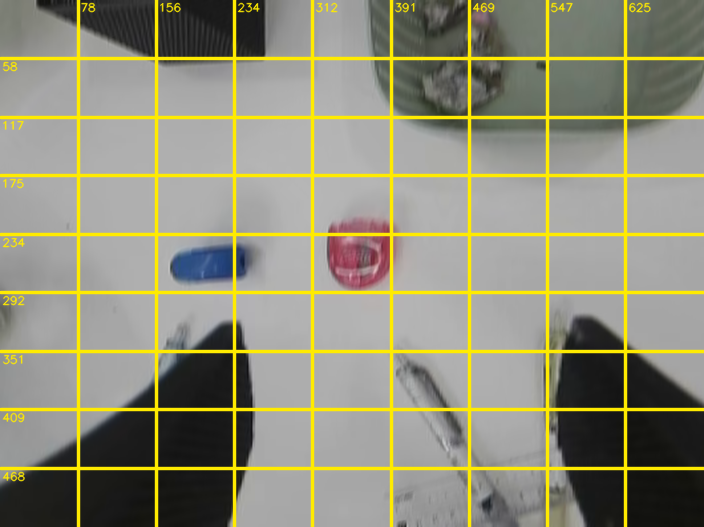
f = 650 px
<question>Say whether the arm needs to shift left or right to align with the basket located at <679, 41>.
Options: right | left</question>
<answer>right</answer>
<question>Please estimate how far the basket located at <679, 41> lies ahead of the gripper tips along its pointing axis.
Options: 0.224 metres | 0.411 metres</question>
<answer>0.224 metres</answer>
